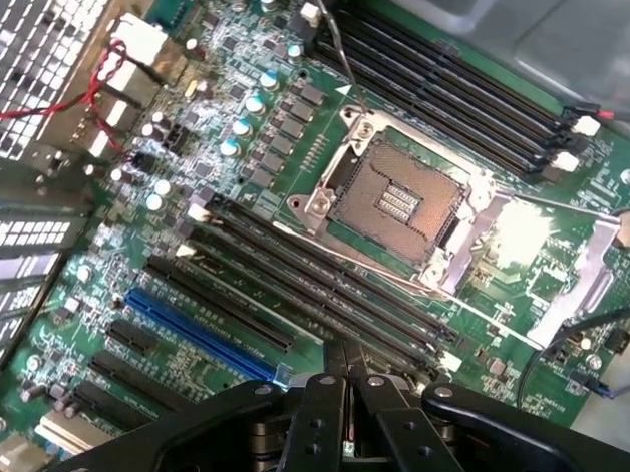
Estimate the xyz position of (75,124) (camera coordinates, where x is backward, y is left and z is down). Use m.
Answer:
(-0.198, 0.121, -0.056)

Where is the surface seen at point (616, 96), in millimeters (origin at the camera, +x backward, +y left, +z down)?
(-187, -143, -66)

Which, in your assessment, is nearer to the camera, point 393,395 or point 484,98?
point 393,395

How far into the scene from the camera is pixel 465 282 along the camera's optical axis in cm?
21.3

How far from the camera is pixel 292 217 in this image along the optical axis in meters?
0.214

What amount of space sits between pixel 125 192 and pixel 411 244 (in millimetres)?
159

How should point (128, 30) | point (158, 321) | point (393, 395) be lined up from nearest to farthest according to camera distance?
point (393, 395), point (128, 30), point (158, 321)

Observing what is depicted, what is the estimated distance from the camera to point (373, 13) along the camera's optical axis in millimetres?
210

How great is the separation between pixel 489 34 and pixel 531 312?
14.6 centimetres

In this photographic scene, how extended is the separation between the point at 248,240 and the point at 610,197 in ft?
0.640

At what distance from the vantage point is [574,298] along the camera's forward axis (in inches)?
6.06

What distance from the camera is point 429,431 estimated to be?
8.1 cm

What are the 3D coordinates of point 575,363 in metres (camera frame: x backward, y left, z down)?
(-0.210, -0.140, 0.068)

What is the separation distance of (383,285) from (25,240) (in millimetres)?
175

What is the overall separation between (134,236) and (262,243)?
7.2 cm

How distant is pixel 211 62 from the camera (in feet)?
0.706

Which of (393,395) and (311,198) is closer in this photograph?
(393,395)

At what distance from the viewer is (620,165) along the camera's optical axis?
0.210 meters

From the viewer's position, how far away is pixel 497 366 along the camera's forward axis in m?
0.210

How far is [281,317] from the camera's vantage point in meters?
0.214

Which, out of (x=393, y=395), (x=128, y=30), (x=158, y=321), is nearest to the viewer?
(x=393, y=395)

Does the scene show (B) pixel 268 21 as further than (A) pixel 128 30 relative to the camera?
Yes

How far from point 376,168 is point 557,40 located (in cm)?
9.8
